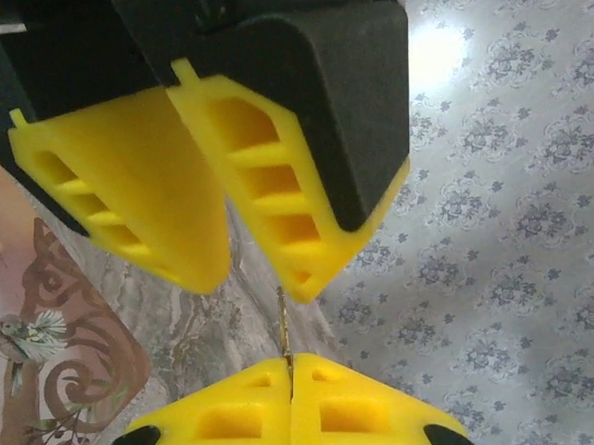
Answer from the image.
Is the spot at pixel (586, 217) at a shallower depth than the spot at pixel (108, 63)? Nope
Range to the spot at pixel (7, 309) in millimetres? 201 mm
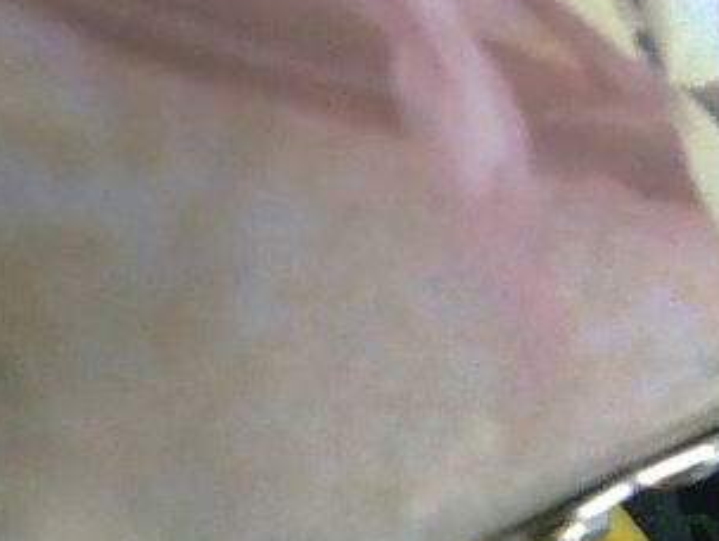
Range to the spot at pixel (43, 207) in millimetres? 46 mm
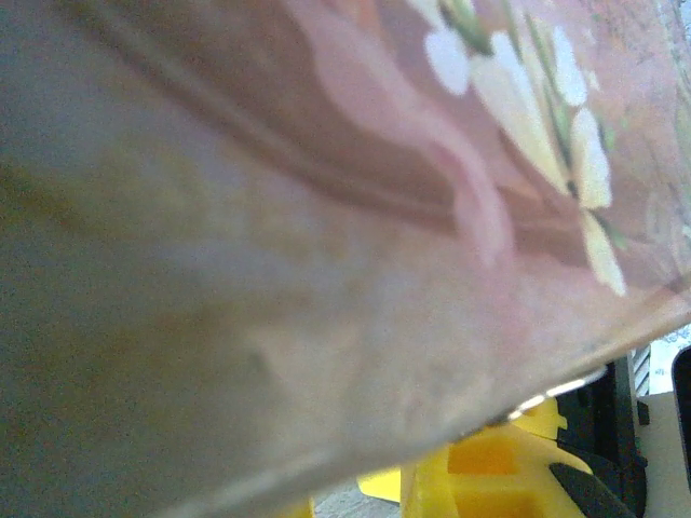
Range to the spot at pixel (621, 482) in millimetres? 123 mm
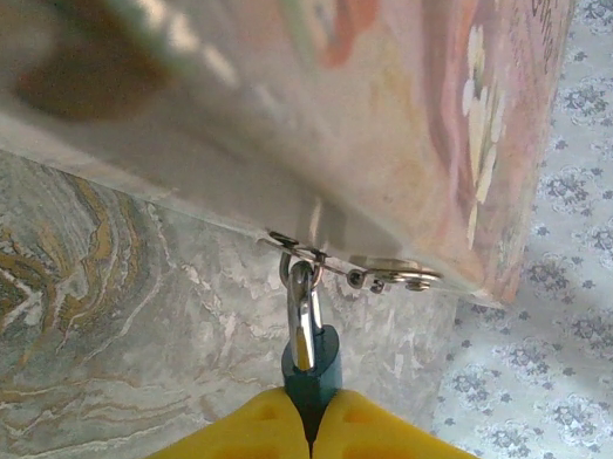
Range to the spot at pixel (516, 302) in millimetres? 622 mm
